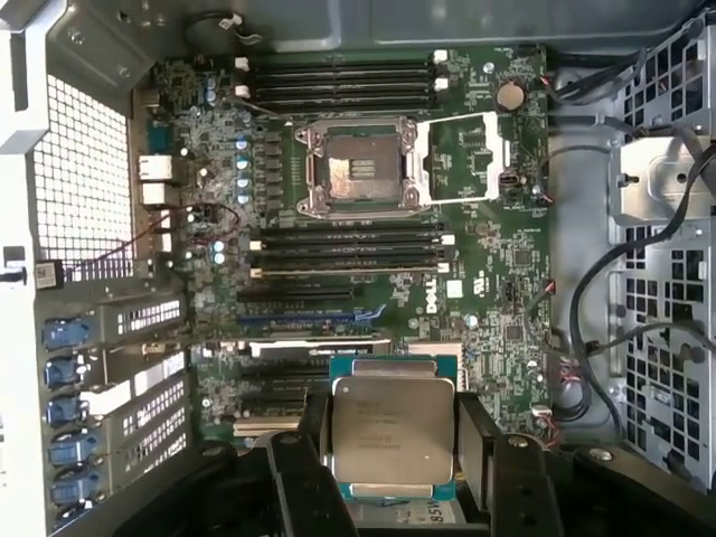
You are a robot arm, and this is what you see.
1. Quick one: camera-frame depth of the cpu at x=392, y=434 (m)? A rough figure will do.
Approx. 0.16m.
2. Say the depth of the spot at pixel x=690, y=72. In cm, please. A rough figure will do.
Approx. 27cm.
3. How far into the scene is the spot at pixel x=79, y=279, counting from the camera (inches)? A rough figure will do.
Approx. 10in.
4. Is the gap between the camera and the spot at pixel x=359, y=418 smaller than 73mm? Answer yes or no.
No.
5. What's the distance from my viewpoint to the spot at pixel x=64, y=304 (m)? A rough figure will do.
Approx. 0.23m.
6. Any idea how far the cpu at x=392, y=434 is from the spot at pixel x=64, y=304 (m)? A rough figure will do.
Approx. 0.19m.
